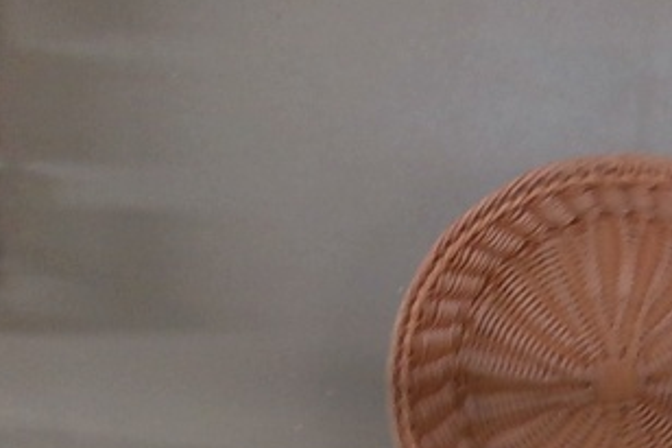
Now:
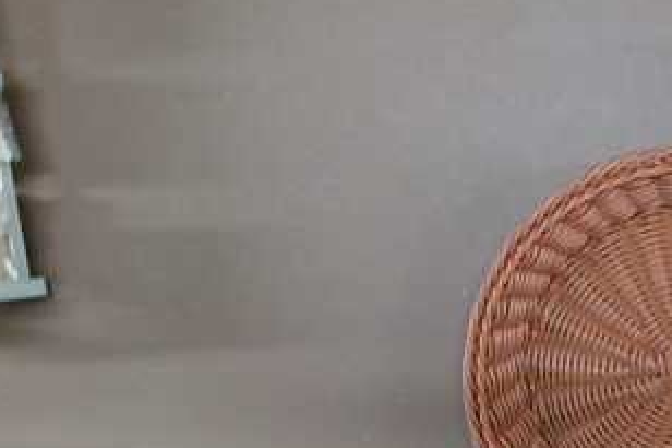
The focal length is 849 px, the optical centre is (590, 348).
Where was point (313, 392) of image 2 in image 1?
[245, 379]
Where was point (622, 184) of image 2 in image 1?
[557, 191]
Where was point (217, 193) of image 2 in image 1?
[159, 174]
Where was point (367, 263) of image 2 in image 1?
[305, 254]
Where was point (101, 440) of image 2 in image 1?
[33, 414]
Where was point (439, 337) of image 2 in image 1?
[373, 333]
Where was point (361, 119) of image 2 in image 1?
[305, 108]
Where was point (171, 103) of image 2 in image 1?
[117, 82]
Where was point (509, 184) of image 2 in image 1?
[450, 183]
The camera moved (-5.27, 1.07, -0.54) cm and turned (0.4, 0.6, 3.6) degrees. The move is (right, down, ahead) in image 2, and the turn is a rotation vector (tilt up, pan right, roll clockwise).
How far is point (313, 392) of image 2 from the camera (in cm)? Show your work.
In image 1: (245, 379)
Lens distortion: small
Without the rotation = (245, 379) rotated by (-0.4, -0.6, -3.6) degrees = (237, 407)
Shift in x = 237 − 313 = -76 px
Pixels from centre = 237 − 590 = -353 px
Depth = (focal length × move right − pixels from centre × move ahead) ÷ shift = (849 × (-5.27) − (-353) × (-0.54)) ÷ (-76) = (-4474.23 − 190.62) ÷ (-76) = -4664.85 ÷ (-76) = 61.4 cm
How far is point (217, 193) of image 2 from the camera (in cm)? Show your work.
In image 1: (159, 174)
Lens distortion: small
Without the rotation = (159, 174) rotated by (-0.4, -0.6, -3.6) degrees = (138, 207)
Shift in x = 138 − 217 = -79 px
Pixels from centre = 138 − 590 = -452 px
Depth = (focal length × move right − pixels from centre × move ahead) ÷ shift = (849 × (-5.27) − (-452) × (-0.54)) ÷ (-79) = (-4474.23 − 244.08) ÷ (-79) = -4718.31 ÷ (-79) = 59.7 cm
